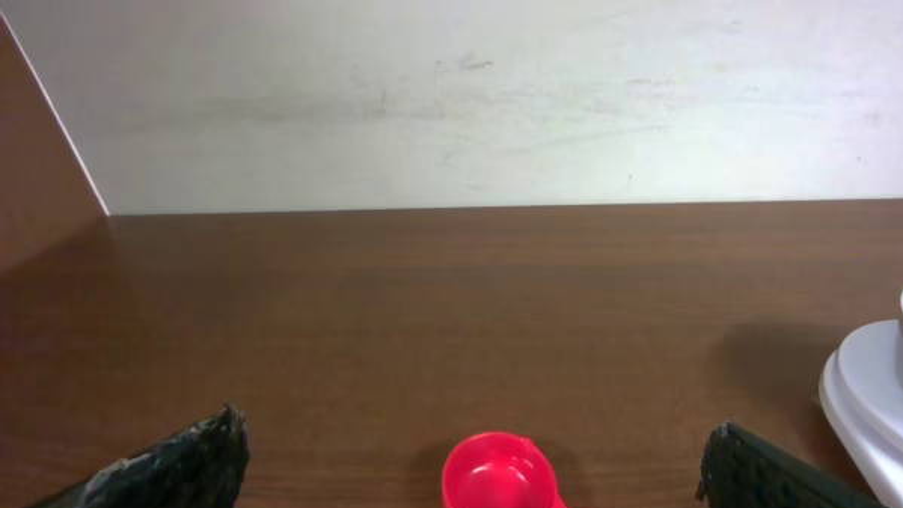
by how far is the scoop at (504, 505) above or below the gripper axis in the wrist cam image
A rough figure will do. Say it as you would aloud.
down: one hundred fifty-four millimetres
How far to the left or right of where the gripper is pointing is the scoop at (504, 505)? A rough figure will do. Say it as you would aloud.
right: twelve millimetres
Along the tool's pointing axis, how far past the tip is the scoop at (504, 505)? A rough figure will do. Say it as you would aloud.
one hundred eight millimetres
